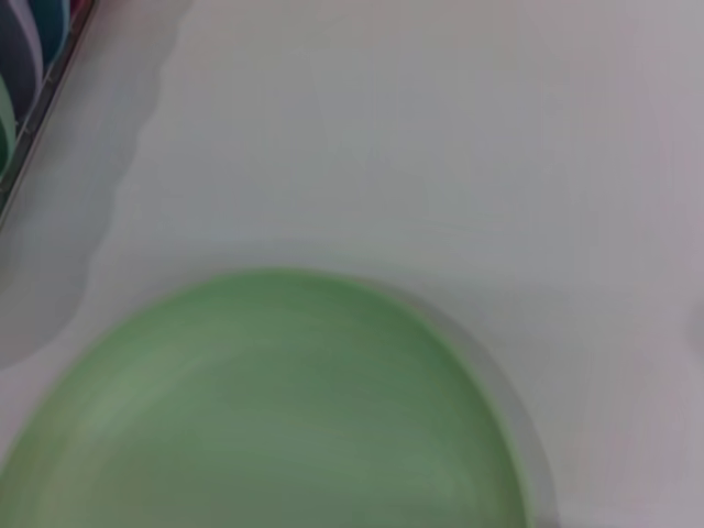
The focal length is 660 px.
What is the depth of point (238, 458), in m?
0.254
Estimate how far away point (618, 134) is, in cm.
27.7
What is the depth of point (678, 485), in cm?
21.3
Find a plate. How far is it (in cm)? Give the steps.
Position in the image: (264, 408)
Endpoints: (47, 399), (486, 399)
Size in pixels = 486 - 47 = 439 px
True size ~ 17.7 cm
Distance from the camera = focal length * true size / size in pixels = 660 * 17.7 / 439 = 26.6 cm
